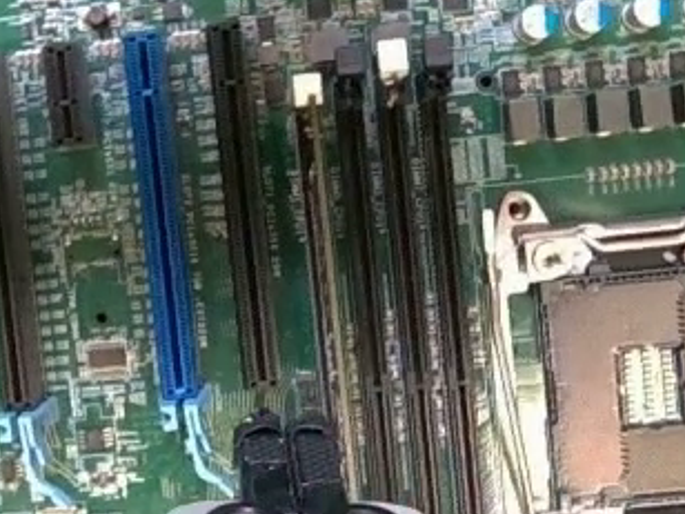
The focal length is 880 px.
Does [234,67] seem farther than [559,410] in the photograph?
No

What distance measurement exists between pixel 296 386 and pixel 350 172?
56 millimetres

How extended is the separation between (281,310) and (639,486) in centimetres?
9.8

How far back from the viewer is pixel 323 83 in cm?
21.6

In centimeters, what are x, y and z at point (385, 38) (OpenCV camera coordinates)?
(1.0, -5.3, 21.1)

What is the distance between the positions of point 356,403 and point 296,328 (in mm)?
24

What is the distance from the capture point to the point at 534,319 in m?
0.23

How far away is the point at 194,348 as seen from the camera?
0.22m

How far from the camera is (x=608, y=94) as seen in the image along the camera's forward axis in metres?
0.22

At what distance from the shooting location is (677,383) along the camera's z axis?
0.23m

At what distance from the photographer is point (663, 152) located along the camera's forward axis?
0.23 metres

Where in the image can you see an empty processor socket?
(648, 383)

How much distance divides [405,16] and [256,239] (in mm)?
66

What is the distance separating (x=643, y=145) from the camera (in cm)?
22.5

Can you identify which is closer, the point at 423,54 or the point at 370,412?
the point at 423,54

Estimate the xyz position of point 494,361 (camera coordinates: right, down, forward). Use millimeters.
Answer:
(37, 26, 227)

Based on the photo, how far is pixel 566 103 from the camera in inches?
8.52
